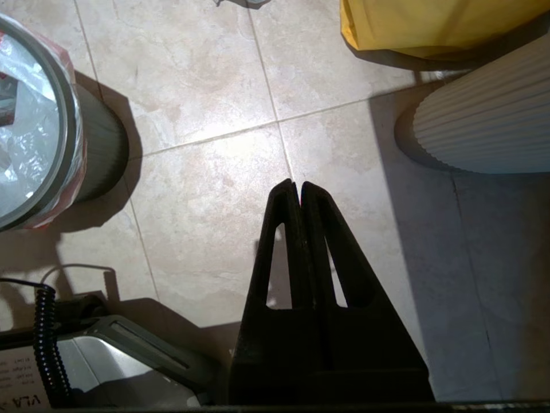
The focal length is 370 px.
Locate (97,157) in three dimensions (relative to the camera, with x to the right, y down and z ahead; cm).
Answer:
(-25.5, -7.0, 52.8)

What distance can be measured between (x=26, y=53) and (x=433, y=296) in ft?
2.489

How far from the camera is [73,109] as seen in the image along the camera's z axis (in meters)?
0.419

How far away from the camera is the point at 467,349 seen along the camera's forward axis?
0.737 m

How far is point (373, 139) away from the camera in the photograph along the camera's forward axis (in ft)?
2.316

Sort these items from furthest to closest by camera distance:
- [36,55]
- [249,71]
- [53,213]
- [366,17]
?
1. [249,71]
2. [366,17]
3. [53,213]
4. [36,55]

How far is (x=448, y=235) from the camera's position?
72.3 cm

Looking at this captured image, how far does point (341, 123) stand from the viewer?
0.702 metres

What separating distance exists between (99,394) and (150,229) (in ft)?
1.014

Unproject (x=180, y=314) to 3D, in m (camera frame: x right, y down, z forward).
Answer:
(-0.181, 0.208, 0.708)

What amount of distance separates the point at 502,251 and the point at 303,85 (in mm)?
509

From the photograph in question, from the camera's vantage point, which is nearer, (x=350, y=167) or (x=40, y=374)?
(x=40, y=374)

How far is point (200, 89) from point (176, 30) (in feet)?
0.379

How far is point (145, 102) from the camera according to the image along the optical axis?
2.240 ft

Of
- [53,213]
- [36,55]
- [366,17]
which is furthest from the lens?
[366,17]

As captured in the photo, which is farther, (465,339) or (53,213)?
(465,339)

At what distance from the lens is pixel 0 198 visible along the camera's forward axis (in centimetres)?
44.8

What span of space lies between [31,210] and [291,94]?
0.467 m

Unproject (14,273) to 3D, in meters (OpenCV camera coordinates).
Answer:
(-0.491, 0.127, 0.687)

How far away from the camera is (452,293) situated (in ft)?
2.395

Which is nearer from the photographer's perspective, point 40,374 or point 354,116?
point 40,374

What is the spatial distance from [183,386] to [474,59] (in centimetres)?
74.8

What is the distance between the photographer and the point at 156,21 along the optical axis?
26.57 inches
